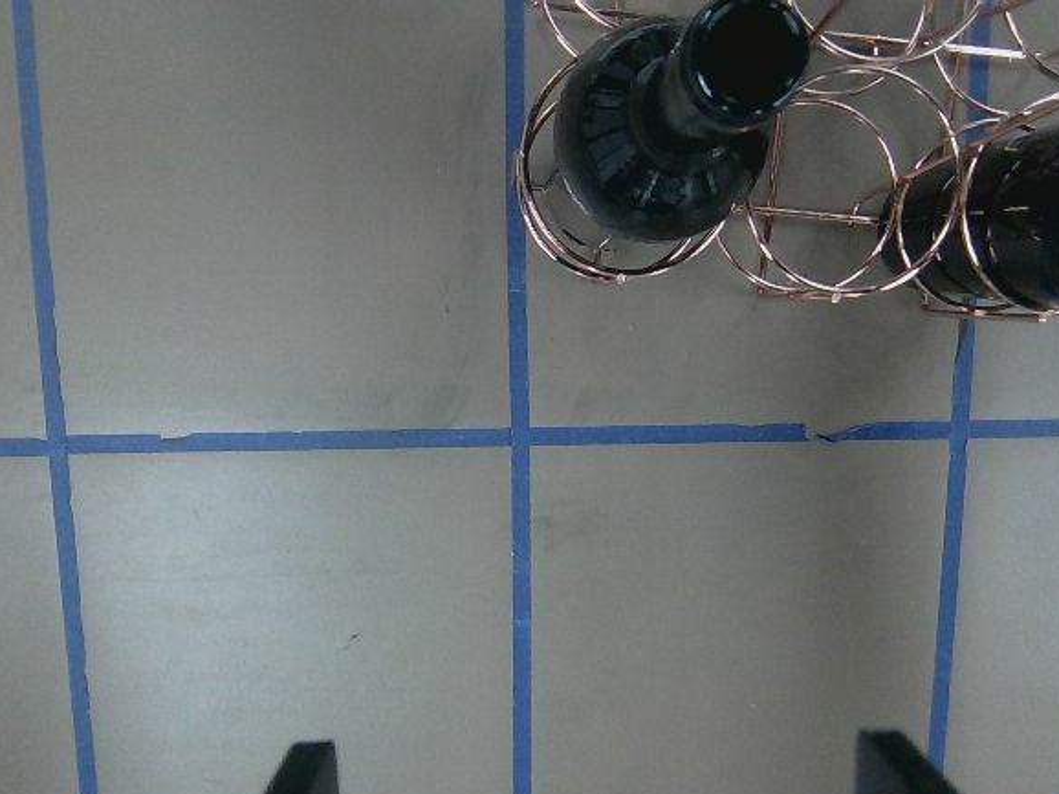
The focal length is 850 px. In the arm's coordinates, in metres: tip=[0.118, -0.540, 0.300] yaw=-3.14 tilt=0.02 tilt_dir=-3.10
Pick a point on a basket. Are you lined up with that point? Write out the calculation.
Basket: at (816, 237)
Spot straight below the gripper: (542, 497)
Error right in the image ≈ 0.142 m
Error up in the image ≈ 0.136 m
Image right, in the arm's axes = (cos(yaw), sin(yaw)) = (cos(-3.14), sin(-3.14)) = (-1.000, -0.002)
Image up, in the arm's axes = (-sin(yaw), cos(yaw)) = (0.002, -1.000)
Move = error right × image right + error up × image up = 0.142 × (-1.000, -0.002) + 0.136 × (0.002, -1.000) = (-0.142, -0.136) m
Target = tip + move = (0.118, -0.540) + (-0.142, -0.136) = (-0.024, -0.676) m
Distance to move = √((-0.142)² + (-0.136)²) = 0.197 m
Lined up (within 0.02 m)? 0.197 ≥ 0.02, so no
